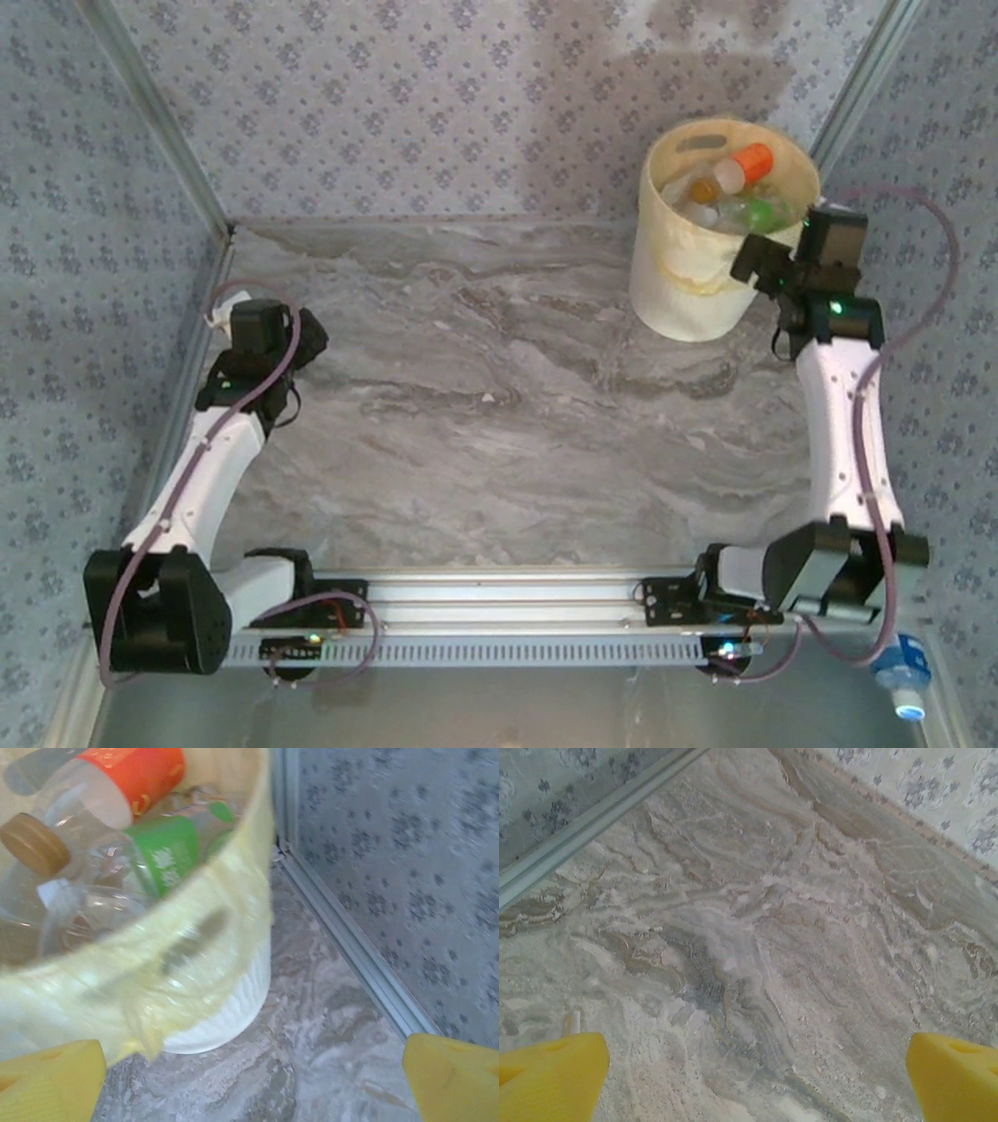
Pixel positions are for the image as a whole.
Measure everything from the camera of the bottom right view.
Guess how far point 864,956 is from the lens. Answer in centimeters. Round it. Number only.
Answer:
32
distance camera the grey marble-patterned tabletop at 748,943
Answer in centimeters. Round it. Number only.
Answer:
30
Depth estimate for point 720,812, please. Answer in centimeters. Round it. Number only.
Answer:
35
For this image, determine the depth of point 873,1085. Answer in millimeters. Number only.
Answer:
272
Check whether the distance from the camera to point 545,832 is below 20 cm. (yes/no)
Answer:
no
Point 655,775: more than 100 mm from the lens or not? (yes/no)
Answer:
yes
